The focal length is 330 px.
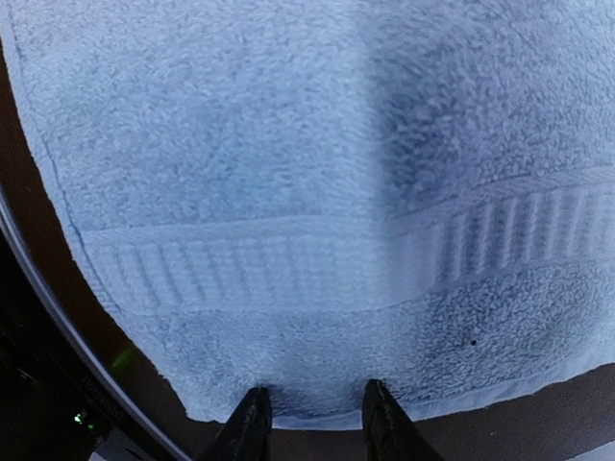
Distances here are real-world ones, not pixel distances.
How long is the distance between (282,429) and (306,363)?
0.046 metres

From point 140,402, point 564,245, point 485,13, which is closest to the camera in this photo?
point 485,13

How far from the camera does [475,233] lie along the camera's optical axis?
2.59 inches

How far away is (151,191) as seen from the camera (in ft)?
0.211

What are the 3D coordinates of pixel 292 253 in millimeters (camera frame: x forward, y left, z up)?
(70, 4, -5)

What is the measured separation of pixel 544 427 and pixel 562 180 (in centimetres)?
14.0

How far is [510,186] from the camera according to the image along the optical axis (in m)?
0.060

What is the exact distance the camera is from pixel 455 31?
0.153 ft

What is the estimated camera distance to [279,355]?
0.283 feet

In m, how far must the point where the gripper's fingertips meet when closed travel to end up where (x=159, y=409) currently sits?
0.074

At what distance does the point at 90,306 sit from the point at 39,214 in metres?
0.033

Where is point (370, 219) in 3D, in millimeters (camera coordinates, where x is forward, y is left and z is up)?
(65, -12, 2)

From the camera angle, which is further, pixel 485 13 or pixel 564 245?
pixel 564 245

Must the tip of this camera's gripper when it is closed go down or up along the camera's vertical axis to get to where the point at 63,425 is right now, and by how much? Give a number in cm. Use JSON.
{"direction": "down", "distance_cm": 2.6}

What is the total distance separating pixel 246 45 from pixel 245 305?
5.8 cm

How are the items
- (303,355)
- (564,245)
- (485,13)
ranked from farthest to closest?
(303,355), (564,245), (485,13)

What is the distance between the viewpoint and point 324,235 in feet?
0.222

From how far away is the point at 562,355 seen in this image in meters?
0.083

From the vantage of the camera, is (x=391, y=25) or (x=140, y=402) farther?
(x=140, y=402)

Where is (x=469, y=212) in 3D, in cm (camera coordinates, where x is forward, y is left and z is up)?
(6.4, -3.3, 0.3)

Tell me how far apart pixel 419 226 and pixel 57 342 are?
13.1cm

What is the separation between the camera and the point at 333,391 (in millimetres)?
94

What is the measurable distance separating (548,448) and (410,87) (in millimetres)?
218

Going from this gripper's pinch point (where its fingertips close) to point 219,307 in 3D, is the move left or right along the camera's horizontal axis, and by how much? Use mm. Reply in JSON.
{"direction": "left", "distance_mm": 25}

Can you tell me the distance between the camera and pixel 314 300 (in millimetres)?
76

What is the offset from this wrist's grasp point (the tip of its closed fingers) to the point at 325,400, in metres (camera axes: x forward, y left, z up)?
(0.004, -0.003, -0.002)

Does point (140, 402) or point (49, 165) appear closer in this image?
point (49, 165)
